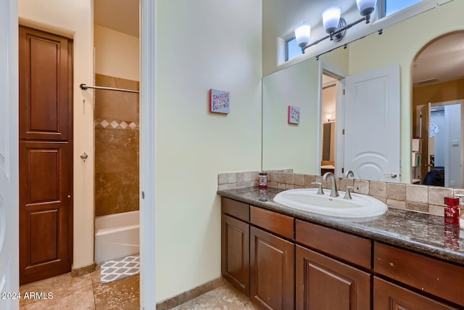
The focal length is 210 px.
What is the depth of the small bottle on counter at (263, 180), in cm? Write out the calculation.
Opposite edges: (262, 171), (262, 187)
Actual span ~ 15.2 cm
Span in pixels = 187 - 171 = 16 px
Distance from the camera = focal length * actual span / span in pixels = 210 * 15.2 / 16 = 199.5 cm
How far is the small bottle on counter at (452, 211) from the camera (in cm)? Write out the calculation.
Opposite edges: (451, 197), (451, 224)
Actual span ~ 13.1 cm
Span in pixels = 224 - 197 = 27 px
Distance from the camera = focal length * actual span / span in pixels = 210 * 13.1 / 27 = 101.9 cm
